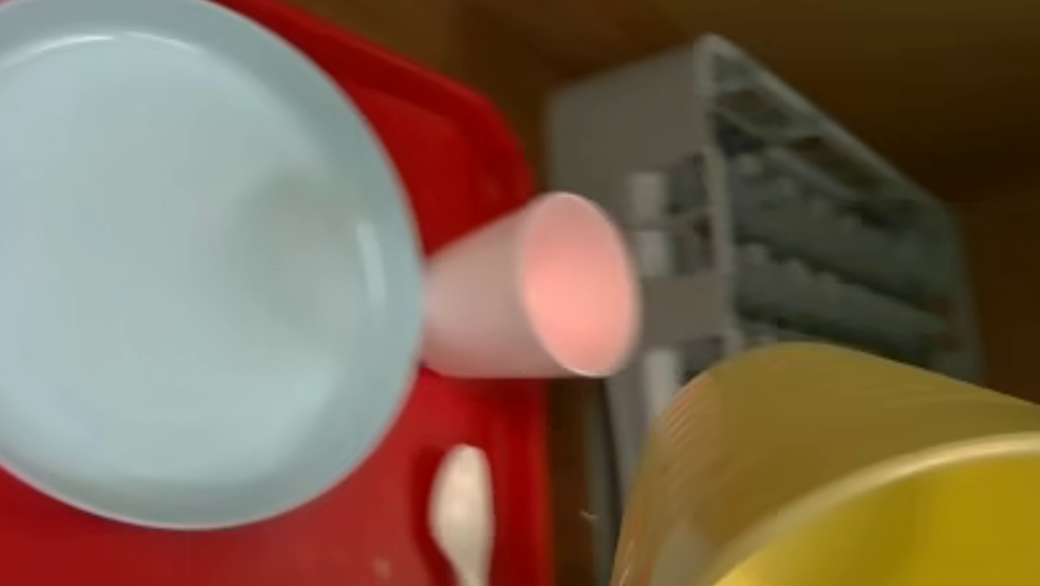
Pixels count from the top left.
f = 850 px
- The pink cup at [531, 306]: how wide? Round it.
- about 9 cm
